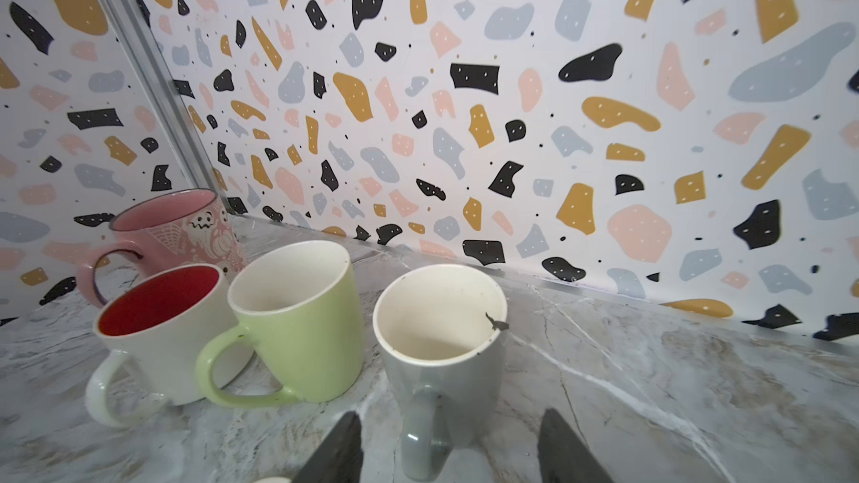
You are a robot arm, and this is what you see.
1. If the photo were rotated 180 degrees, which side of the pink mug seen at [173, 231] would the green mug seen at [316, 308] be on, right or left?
Left.
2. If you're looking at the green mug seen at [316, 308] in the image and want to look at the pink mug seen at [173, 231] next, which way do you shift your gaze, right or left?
Left.
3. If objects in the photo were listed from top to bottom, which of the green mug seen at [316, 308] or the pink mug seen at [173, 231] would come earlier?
The pink mug.
